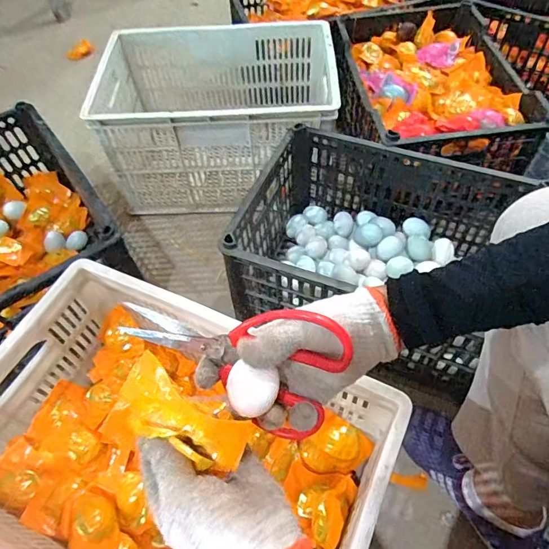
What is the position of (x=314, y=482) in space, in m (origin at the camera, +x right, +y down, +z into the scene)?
(0.053, 0.278, 0.567)

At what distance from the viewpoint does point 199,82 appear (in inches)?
40.89

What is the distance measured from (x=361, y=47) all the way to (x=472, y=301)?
842mm

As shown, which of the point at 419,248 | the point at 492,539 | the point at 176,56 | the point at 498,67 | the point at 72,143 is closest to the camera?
the point at 492,539

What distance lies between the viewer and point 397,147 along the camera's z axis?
72.1cm

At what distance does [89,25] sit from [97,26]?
28 millimetres

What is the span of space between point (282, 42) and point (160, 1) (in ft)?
2.91

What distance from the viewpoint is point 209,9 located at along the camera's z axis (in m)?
1.55

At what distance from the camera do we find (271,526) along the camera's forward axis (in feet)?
0.87

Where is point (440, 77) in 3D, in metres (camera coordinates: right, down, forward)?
(0.340, -0.404, 0.871)

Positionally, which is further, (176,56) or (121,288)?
(176,56)

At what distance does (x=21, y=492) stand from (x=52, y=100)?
1.04 metres

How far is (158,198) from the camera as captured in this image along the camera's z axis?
37.63 inches

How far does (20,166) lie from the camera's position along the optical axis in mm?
908

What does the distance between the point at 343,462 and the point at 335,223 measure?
44.2cm

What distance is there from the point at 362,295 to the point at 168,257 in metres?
0.64

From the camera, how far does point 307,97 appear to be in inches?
41.06

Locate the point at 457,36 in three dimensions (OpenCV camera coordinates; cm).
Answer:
(41.0, -53.2, 95.3)

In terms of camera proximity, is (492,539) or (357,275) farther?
(357,275)

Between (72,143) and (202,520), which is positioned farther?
(72,143)

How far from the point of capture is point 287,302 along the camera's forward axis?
2.285ft

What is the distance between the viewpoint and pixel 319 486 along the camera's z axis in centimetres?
56.5

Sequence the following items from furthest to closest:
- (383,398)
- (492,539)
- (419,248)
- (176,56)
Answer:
(176,56) > (419,248) > (492,539) > (383,398)
